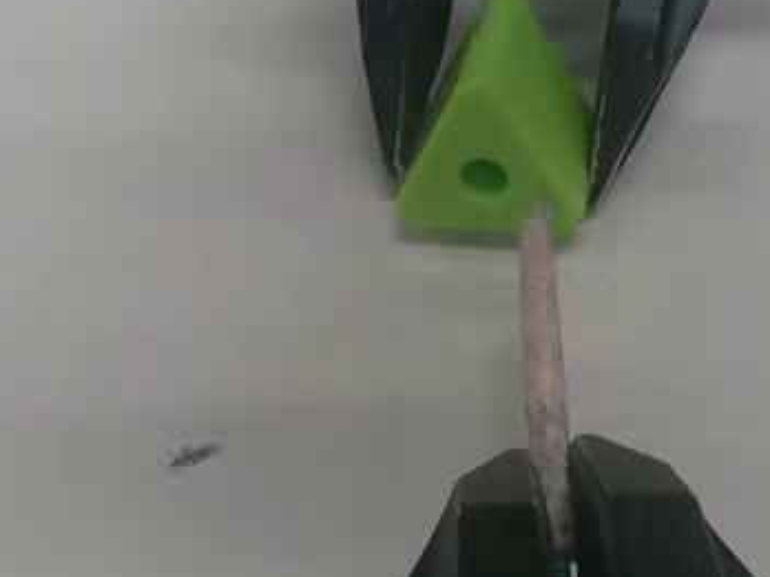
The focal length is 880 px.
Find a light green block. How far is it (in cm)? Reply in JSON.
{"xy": [503, 151], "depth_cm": 13.1}
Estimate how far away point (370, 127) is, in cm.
15.7
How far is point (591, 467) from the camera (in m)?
0.086
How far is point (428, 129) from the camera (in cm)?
13.7
